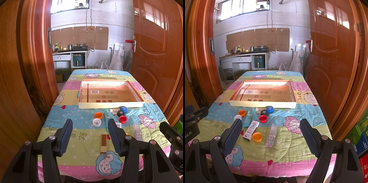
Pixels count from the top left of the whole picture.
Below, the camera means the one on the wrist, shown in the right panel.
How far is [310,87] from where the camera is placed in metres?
1.161

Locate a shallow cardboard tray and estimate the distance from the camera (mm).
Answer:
(262, 105), 358 mm

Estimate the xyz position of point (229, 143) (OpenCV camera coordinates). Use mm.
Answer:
(-47, 51, 66)

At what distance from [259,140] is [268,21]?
2472 mm

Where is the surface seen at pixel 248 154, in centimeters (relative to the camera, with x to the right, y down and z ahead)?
(-7.6, 17.6, 18.4)

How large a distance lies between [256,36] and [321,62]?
6.186 ft

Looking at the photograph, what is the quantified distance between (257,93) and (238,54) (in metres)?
1.668

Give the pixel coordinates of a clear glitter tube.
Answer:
(272, 135)

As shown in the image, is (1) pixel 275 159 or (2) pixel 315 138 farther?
(1) pixel 275 159

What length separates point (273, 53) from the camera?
2.107 m

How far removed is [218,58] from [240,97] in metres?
2.682

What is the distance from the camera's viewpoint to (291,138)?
23.9 centimetres

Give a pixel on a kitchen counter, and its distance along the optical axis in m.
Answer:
(245, 56), 1.721 m

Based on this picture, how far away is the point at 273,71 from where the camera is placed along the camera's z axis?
82.2 cm

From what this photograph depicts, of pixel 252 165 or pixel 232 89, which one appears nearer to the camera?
pixel 252 165

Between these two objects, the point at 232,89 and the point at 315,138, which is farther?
the point at 232,89

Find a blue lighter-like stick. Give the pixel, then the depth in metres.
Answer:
(248, 119), 0.296 metres

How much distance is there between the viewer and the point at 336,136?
512mm

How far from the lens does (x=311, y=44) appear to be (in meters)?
0.985

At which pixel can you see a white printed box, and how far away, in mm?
(251, 130), 252 mm

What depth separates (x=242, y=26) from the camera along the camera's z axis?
1.770 m

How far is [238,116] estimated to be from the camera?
0.303 meters
